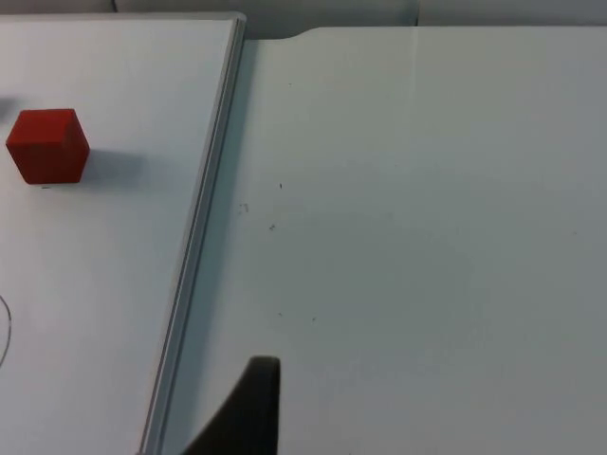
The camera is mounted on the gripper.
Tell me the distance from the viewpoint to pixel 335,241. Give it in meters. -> ~0.492 m
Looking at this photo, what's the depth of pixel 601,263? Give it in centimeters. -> ~46.4 cm
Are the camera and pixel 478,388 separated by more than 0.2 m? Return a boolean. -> True
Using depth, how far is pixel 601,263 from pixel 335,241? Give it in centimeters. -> ~21.2 cm
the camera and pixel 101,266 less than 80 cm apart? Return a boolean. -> True
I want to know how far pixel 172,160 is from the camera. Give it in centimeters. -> ~55.8 cm
